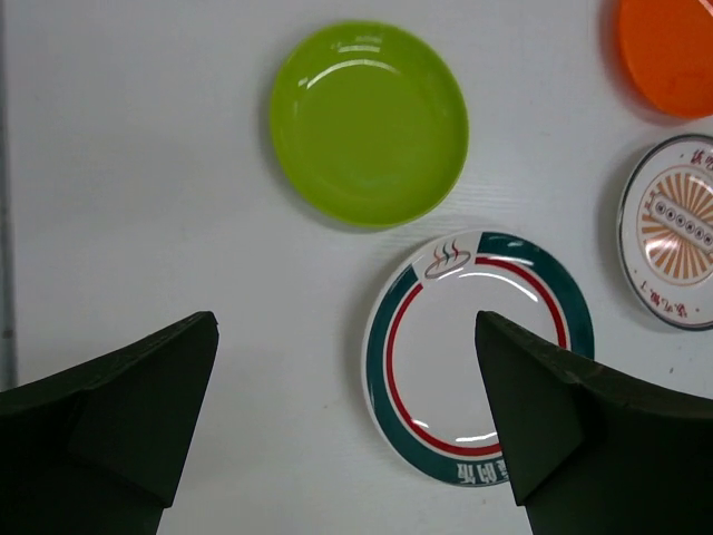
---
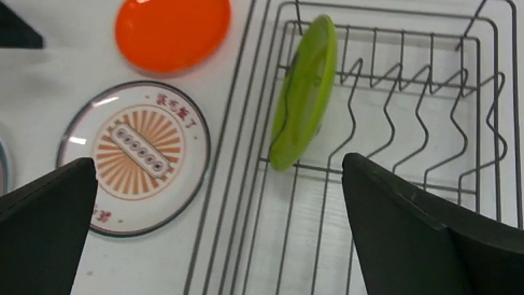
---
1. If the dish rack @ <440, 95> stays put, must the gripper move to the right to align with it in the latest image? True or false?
true
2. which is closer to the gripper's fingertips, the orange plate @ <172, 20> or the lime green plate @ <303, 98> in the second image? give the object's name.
lime green plate
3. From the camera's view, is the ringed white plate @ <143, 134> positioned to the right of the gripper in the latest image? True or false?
false
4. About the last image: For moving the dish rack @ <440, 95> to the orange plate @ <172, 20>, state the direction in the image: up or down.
up
